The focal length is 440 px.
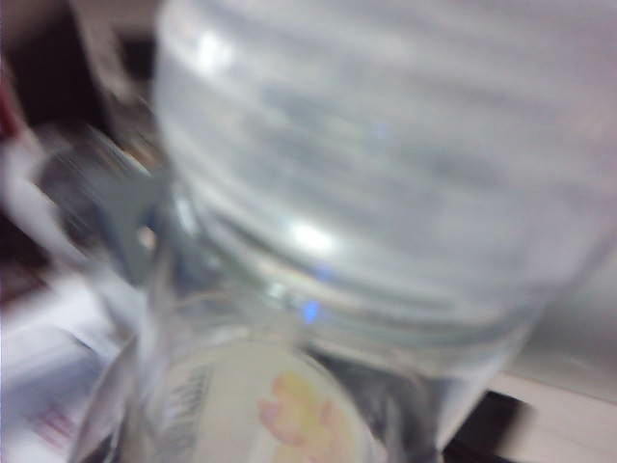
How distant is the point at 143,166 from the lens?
2.137 ft

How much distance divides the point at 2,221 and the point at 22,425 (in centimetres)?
76.2

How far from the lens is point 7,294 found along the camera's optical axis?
926mm

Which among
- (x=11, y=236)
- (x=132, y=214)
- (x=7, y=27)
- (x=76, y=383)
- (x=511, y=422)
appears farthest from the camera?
(x=7, y=27)

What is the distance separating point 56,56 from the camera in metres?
1.166

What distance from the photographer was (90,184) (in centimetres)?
60.4

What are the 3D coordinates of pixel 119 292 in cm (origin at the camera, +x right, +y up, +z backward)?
(-26.6, -8.5, -60.0)

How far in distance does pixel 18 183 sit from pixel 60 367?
421 mm

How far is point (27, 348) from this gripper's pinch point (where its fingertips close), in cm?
53.5

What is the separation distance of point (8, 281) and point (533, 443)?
1090 mm

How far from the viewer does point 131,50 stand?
3.878 meters

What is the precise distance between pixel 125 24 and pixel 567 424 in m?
4.407

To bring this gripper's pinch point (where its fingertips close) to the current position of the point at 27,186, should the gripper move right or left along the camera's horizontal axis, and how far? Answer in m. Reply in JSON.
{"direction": "left", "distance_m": 0.479}

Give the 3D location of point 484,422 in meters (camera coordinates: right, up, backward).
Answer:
(0.150, -0.170, -0.388)

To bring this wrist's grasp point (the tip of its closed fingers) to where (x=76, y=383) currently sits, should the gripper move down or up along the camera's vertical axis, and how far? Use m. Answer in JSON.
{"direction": "down", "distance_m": 0.134}

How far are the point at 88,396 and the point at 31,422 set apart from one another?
59mm

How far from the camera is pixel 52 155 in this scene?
77.9cm

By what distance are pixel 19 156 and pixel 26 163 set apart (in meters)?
0.020

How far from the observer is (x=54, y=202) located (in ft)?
2.529

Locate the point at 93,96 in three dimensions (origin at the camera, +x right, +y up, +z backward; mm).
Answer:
(-603, 363, -1203)

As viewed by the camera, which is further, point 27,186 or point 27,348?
point 27,186

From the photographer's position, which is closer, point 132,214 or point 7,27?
point 132,214

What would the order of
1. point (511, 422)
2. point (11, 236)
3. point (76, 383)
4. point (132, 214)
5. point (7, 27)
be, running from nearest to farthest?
point (511, 422) < point (76, 383) < point (132, 214) < point (11, 236) < point (7, 27)

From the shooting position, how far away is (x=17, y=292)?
92.7 centimetres

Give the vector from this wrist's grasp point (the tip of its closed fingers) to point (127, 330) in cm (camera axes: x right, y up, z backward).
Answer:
(-22.4, -8.8, -45.5)

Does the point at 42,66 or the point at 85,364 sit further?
the point at 42,66

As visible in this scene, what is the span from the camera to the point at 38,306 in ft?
2.050
